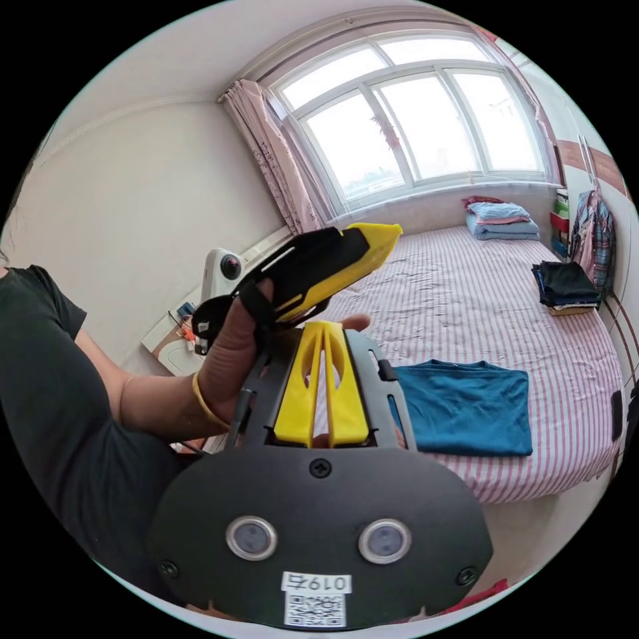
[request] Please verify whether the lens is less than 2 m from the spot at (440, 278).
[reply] Yes.
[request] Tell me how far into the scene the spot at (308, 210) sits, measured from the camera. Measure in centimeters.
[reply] 204.5
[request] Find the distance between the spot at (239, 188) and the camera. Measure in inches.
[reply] 66.3
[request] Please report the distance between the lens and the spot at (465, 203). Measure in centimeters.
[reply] 136.7
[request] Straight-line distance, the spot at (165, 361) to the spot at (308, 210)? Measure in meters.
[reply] 2.190
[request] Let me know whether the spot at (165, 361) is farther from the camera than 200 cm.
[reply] No.
